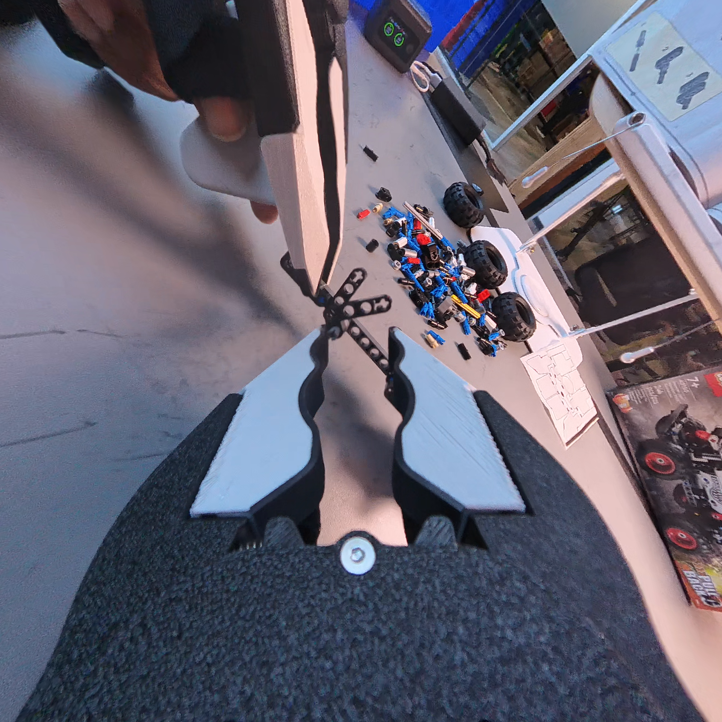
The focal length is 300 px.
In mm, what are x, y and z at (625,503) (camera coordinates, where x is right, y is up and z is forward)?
(312, -168, 357)

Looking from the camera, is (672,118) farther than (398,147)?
No

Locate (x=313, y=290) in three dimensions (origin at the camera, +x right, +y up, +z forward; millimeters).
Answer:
(-23, 34, 147)

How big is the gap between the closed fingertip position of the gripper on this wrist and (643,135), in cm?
32.8

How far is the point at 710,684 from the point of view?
0.314m

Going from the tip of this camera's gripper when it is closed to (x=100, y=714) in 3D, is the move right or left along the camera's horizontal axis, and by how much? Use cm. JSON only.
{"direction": "left", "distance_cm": 3.2}

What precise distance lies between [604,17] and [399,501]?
461.8 cm

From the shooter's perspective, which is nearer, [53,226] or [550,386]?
[53,226]

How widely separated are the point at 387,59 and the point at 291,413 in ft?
1.851

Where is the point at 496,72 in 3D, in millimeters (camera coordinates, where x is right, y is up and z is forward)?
(2133, 4546, 4765)

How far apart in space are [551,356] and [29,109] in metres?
0.469

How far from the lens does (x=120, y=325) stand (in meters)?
0.126

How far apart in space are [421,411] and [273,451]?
0.042 meters

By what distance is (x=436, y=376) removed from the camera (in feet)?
0.335

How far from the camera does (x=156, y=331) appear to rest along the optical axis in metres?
0.133

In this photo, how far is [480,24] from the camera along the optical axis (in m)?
3.590

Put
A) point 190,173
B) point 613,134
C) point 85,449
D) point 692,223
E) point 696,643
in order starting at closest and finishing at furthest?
point 85,449
point 190,173
point 692,223
point 613,134
point 696,643

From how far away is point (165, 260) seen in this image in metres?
0.147

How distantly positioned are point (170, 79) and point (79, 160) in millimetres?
69

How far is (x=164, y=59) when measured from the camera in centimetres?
10.4

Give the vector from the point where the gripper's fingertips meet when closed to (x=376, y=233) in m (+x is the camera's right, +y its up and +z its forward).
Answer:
(0.013, 0.096, 0.109)

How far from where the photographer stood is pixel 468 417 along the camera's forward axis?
0.086 m

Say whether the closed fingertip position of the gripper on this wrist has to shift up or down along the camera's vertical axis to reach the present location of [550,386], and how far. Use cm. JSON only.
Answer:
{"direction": "down", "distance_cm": 4.3}

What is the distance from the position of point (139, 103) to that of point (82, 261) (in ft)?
0.365

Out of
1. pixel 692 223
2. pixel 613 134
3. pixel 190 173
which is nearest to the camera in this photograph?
pixel 190 173

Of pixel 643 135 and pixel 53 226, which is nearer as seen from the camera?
pixel 53 226

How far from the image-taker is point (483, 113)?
12.675ft
